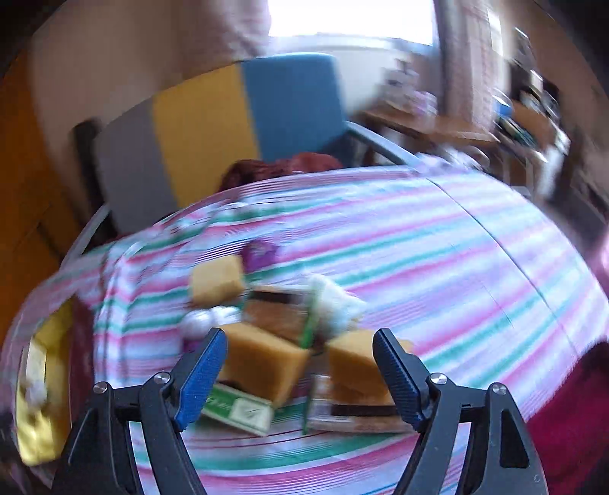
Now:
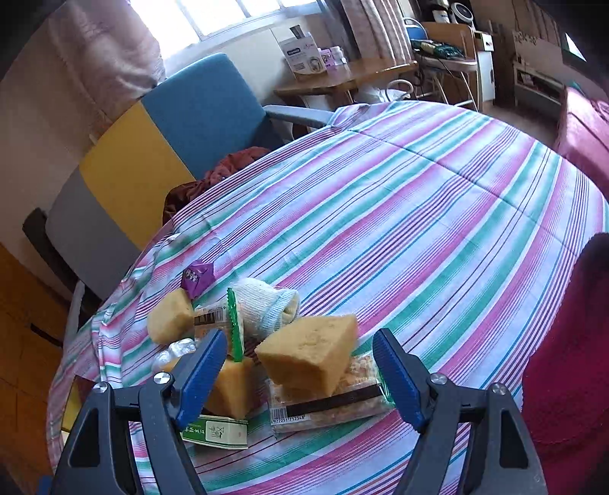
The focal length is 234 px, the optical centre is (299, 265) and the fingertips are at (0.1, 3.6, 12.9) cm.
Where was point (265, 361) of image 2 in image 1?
[332, 356]
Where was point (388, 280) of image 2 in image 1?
[438, 322]
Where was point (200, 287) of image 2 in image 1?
[260, 263]
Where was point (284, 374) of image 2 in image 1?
[351, 373]
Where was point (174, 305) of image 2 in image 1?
[227, 269]
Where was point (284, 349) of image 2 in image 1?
[360, 350]
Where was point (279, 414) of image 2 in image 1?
[323, 410]
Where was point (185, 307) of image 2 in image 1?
[239, 276]
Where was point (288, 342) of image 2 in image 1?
[362, 345]
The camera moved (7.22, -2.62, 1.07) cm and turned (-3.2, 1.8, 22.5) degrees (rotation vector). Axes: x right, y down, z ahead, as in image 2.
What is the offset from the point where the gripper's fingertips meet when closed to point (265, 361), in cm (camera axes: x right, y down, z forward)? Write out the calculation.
Same point in image 1: (332, 356)
Lens distortion: too large to triangulate
Depth by eye ≈ 16.8 cm
Right of the camera ≈ -2.7 cm
Down from the camera ≈ 7.4 cm
From the fingertips = (right, down, depth) - fingertips = (-2.7, 7.4, 16.8) - (0.1, 3.6, 12.9) = (-2.8, 3.8, 3.9) cm
Between the fingers? no
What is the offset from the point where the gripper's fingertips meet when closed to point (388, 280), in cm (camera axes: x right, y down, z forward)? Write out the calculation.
Same point in image 1: (438, 322)
Lens distortion: too large to triangulate
Depth by eye ≈ 21.9 cm
Right of the camera ≈ 8.8 cm
Down from the camera ≈ 1.5 cm
From the fingertips = (right, down, depth) - fingertips = (8.8, 1.5, 21.9) - (0.1, 3.6, 12.9) = (8.7, -2.1, 9.0) cm
Between the fingers? no
